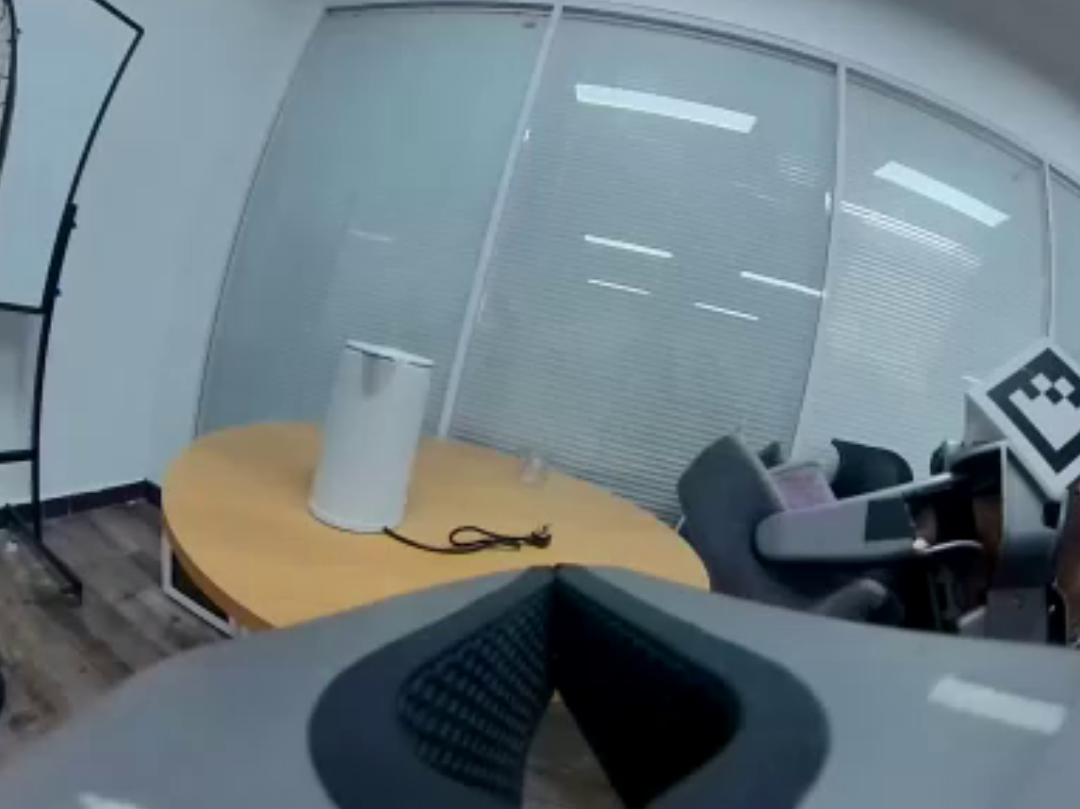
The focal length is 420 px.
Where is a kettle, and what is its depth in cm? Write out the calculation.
Pixel: (371, 439)
Edge pixels: (320, 428), (417, 450)
Apparent size = √((417 − 320)² + (450 − 428)²) = 99 px
True size ≈ 14.2 cm
Depth = focal length × true size / apparent size = 420 × 14.2 / 99 = 60.2 cm
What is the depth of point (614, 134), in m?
1.354
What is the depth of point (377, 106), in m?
1.441
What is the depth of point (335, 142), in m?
1.447
